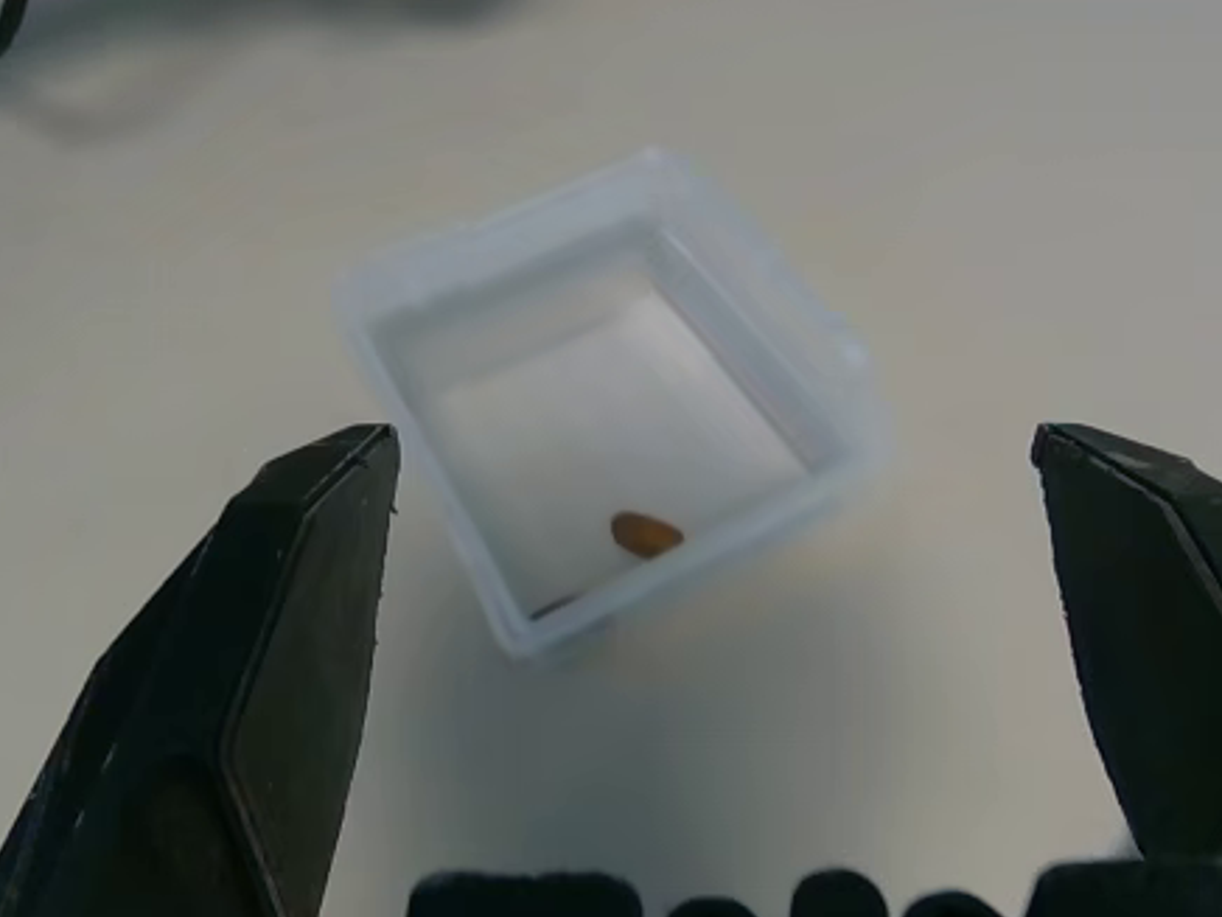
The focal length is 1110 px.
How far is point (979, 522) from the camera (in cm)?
27.2
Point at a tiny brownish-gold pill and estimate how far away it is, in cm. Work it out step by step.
Position in the image: (640, 534)
Endpoints: (611, 522), (673, 547)
Size in pixels = sqrt((673 - 611)**2 + (547 - 522)**2) = 67 px
Physical size ~ 1.7 cm
Distance from the camera = focal length * physical size / size in pixels = 1110 * 1.7 / 67 = 28.2 cm
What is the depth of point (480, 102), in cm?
40.7
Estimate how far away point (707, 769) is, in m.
0.235
